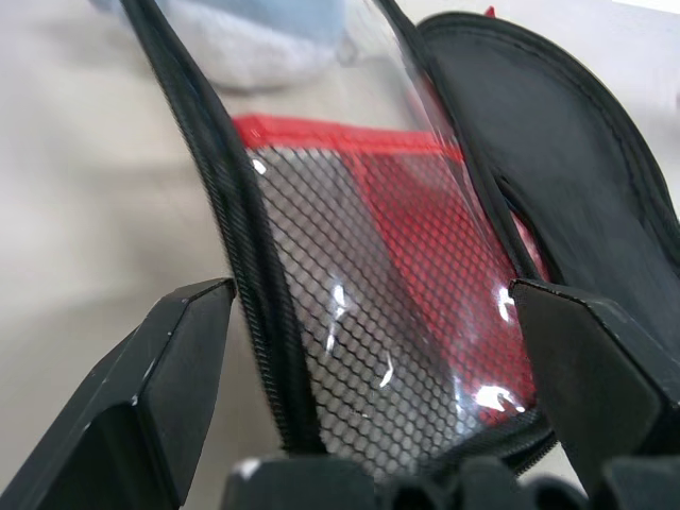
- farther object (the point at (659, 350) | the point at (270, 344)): point at (270, 344)
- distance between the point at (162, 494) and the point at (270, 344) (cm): 3.4
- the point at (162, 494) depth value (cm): 6.7
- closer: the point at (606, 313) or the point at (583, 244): point at (606, 313)
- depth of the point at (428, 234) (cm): 14.5
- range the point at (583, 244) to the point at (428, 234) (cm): 11.0
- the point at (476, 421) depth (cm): 11.6
